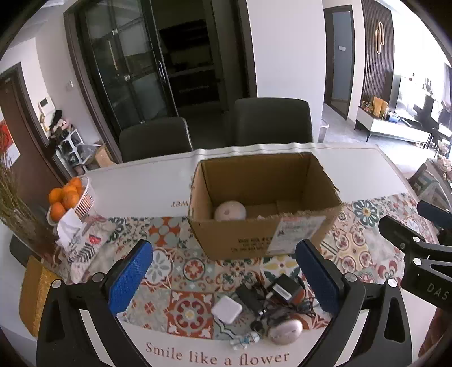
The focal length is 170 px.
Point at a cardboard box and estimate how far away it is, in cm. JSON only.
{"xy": [288, 189], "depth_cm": 38.8}
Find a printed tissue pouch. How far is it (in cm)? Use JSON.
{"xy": [87, 242], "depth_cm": 35.2}
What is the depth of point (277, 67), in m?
1.02
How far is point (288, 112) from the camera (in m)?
0.69
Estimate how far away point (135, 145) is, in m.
0.70
